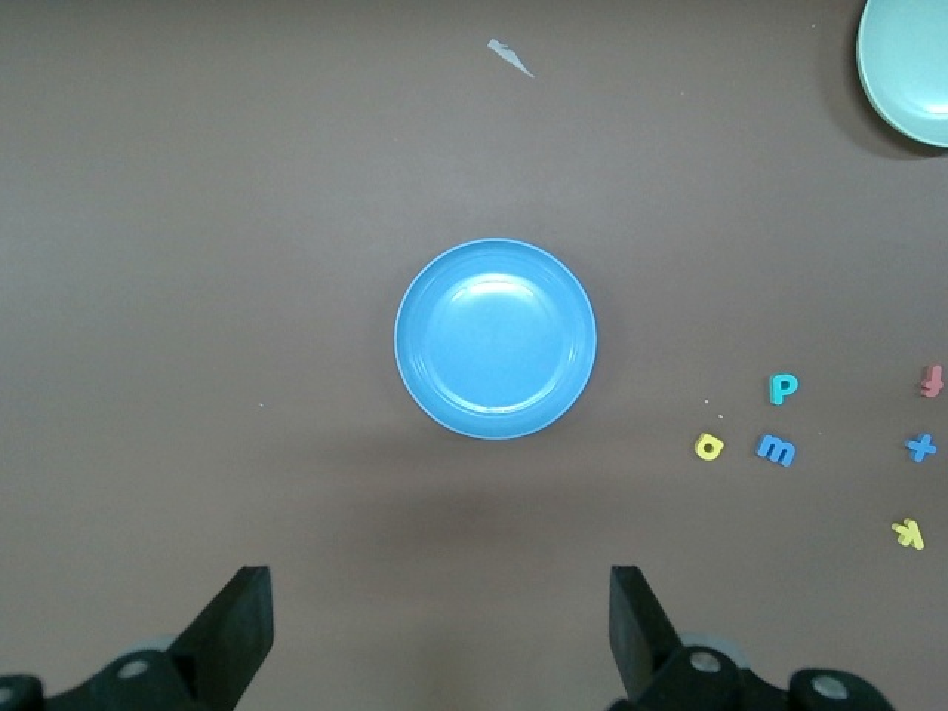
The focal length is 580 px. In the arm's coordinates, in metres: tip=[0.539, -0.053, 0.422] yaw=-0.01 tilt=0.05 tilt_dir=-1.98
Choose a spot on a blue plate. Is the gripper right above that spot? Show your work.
Blue plate: at (495, 325)
Spot straight below the gripper: (477, 365)
Error right in the picture ≈ 0.019 m
Error up in the picture ≈ 0.041 m
Picture right, in the arm's axes = (cos(yaw), sin(yaw)) = (cos(-0.01), sin(-0.01)) = (1.000, -0.010)
Picture up, in the arm's axes = (-sin(yaw), cos(yaw)) = (0.010, 1.000)
Move = error right × picture right + error up × picture up = 0.019 × (1.000, -0.010) + 0.041 × (0.010, 1.000) = (0.019, 0.041) m
Goal = tip + move = (0.539, -0.053) + (0.019, 0.041) = (0.558, -0.012) m
Distance to move = √(0.019² + 0.041²) = 0.045 m
Lined up (within 0.02 m)? 0.045 ≥ 0.02, so no
